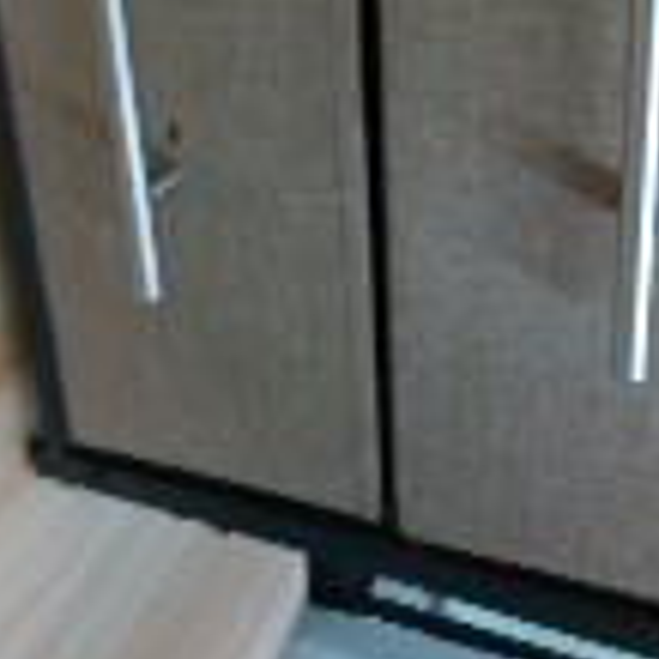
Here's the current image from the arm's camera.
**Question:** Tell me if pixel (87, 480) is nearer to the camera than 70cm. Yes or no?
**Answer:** yes

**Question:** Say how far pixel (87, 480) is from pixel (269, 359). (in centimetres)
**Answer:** I get 14.9cm.

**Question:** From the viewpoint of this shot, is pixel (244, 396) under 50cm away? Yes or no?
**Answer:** yes

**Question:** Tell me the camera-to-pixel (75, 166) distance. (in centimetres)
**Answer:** It's roughly 39.6cm from the lens.

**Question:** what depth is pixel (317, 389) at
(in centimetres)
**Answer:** The depth is 36.7cm.

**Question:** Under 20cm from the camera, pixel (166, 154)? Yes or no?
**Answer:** no

